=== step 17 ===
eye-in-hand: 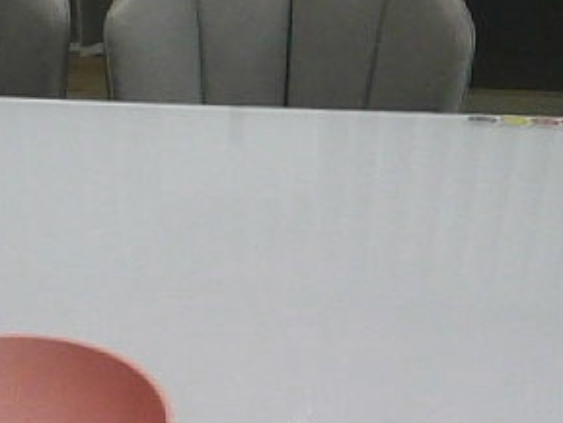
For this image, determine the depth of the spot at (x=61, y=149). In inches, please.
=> roughly 31.2 inches
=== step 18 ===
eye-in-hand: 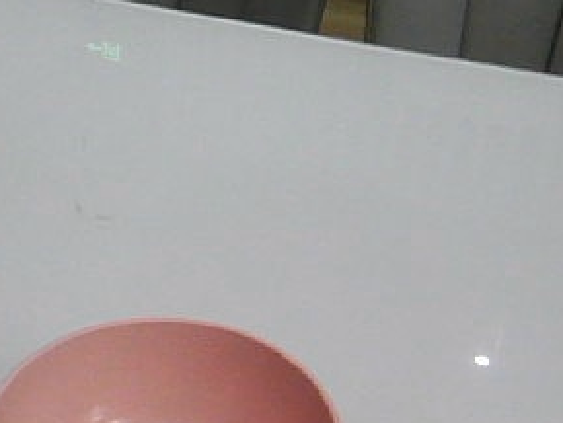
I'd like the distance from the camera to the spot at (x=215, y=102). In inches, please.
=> roughly 30.3 inches
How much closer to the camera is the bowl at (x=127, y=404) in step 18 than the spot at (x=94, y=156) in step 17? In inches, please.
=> 14.8 inches
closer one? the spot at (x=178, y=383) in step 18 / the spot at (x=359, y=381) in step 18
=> the spot at (x=178, y=383) in step 18
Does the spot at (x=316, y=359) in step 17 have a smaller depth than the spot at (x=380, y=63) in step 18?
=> yes
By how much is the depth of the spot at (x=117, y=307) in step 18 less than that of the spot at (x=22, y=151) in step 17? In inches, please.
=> 10.5 inches
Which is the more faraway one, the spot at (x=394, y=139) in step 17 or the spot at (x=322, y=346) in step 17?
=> the spot at (x=394, y=139) in step 17
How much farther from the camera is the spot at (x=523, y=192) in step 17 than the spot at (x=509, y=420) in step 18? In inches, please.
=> 11.2 inches
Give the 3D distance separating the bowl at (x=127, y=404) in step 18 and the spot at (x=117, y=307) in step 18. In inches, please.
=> roughly 4.7 inches
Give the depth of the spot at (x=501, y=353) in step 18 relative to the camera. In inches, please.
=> roughly 20.4 inches
